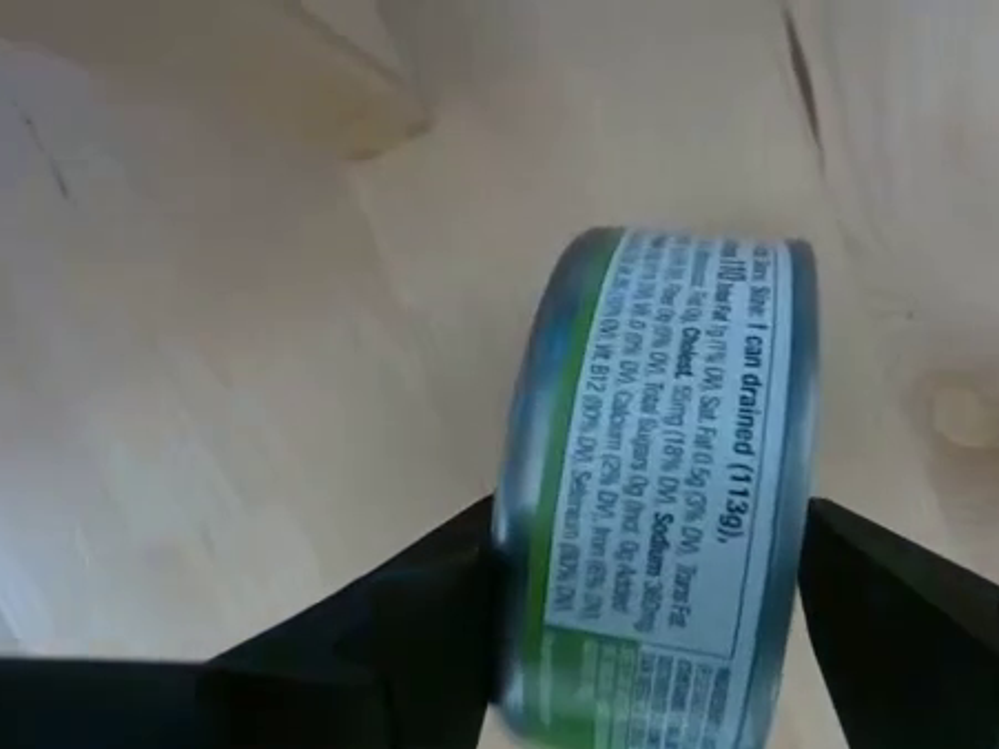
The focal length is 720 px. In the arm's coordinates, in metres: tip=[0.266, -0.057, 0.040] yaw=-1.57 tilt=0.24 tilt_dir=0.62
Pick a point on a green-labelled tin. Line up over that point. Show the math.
Green-labelled tin: at (656, 499)
Where the gripper would land: (657, 531)
Offset right in the image ≈ 0.001 m
Offset up in the image ≈ 0.012 m
Image right, in the arm's axes = (cos(yaw), sin(yaw)) = (cos(-1.57), sin(-1.57)) = (0.001, -1.000)
Image up, in the arm's axes = (-sin(yaw), cos(yaw)) = (1.000, 0.001)
Move = offset right · image right + offset up · image up = 0.001 · (0.001, -1.000) + 0.012 · (1.000, 0.001) = (0.012, -0.001) m
Target = tip + move = (0.266, -0.057) + (0.012, -0.001) = (0.278, -0.058) m
Distance to move = √(0.012² + (-0.001)²) = 0.012 m
Lined up already (within 0.02 m)? 0.012 < 0.02, so yes
